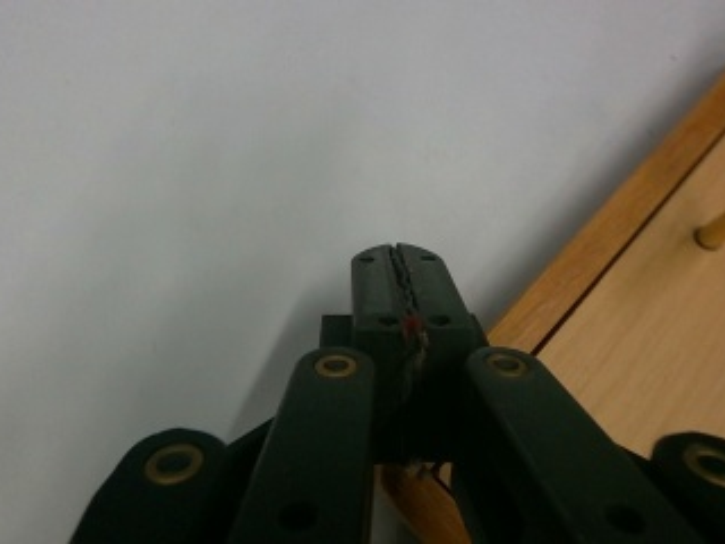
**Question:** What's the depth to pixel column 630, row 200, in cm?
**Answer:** Approx. 10.3 centimeters

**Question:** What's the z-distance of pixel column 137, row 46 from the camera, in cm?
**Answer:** Approx. 14.7 centimeters

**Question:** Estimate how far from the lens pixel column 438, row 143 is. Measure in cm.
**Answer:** Approx. 13.9 centimeters

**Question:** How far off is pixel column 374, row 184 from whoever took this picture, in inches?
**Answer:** Approx. 5.3 inches

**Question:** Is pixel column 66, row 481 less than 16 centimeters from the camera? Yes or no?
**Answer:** Yes

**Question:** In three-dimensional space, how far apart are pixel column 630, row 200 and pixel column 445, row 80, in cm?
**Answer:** Approx. 6.9 centimeters

